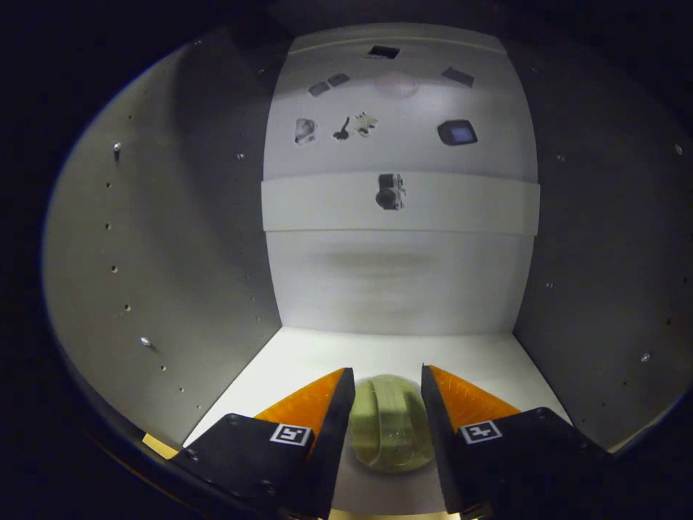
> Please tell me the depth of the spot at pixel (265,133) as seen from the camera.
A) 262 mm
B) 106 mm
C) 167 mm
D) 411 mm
A) 262 mm
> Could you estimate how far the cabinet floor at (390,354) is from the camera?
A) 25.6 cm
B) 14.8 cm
A) 25.6 cm
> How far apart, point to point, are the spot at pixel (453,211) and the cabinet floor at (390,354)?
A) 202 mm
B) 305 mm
A) 202 mm
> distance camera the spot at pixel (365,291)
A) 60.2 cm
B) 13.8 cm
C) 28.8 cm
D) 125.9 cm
C) 28.8 cm
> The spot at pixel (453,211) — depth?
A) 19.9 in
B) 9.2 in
B) 9.2 in
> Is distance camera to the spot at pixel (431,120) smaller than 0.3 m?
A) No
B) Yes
B) Yes
